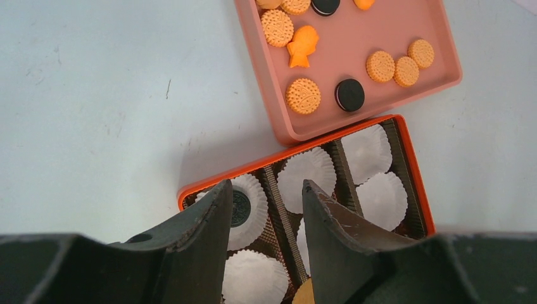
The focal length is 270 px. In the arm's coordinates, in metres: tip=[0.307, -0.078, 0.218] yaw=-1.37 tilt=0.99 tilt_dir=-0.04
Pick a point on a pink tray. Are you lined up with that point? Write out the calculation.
Pink tray: pixel (356, 31)
Where the gripper would land if lowered straight down: (211, 178)
Error right in the picture ~ 0.210 m
Error up in the picture ~ 0.219 m
Picture right, in the arm's axes = (cos(yaw), sin(yaw)) = (cos(-1.37), sin(-1.37)) = (0.199, -0.980)
Picture up, in the arm's axes = (-sin(yaw), cos(yaw)) = (0.980, 0.199)
Move = error right * picture right + error up * picture up = 0.210 * (0.199, -0.980) + 0.219 * (0.980, 0.199) = (0.256, -0.162) m
Target = tip + move = (0.307, -0.078) + (0.256, -0.162) = (0.563, -0.240) m
Length of the move = sqrt(0.256**2 + (-0.162)**2) = 0.303 m
Lined up (within 0.02 m)? 0.303 >= 0.02, so no
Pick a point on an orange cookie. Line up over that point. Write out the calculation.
Orange cookie: pixel (303, 94)
Where the gripper would land if lowered straight down: (211, 178)
Error right in the picture ~ 0.113 m
Error up in the picture ~ 0.111 m
Picture right, in the arm's axes = (cos(yaw), sin(yaw)) = (cos(-1.37), sin(-1.37)) = (0.199, -0.980)
Picture up, in the arm's axes = (-sin(yaw), cos(yaw)) = (0.980, 0.199)
Move = error right * picture right + error up * picture up = 0.113 * (0.199, -0.980) + 0.111 * (0.980, 0.199) = (0.131, -0.089) m
Target = tip + move = (0.307, -0.078) + (0.131, -0.089) = (0.438, -0.167) m
Length of the move = sqrt(0.131**2 + (-0.089)**2) = 0.158 m
Lined up before moving (within 0.02 m)? 0.158 >= 0.02, so no
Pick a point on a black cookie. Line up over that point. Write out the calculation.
Black cookie: pixel (349, 90)
Where the gripper would land if lowered straight down: (211, 178)
Error right in the picture ~ 0.188 m
Error up in the picture ~ 0.124 m
Picture right, in the arm's axes = (cos(yaw), sin(yaw)) = (cos(-1.37), sin(-1.37)) = (0.199, -0.980)
Picture up, in the arm's axes = (-sin(yaw), cos(yaw)) = (0.980, 0.199)
Move = error right * picture right + error up * picture up = 0.188 * (0.199, -0.980) + 0.124 * (0.980, 0.199) = (0.159, -0.160) m
Target = tip + move = (0.307, -0.078) + (0.159, -0.160) = (0.466, -0.238) m
Length of the move = sqrt(0.159**2 + (-0.160)**2) = 0.226 m
Lined up before moving (within 0.02 m)? 0.226 >= 0.02, so no
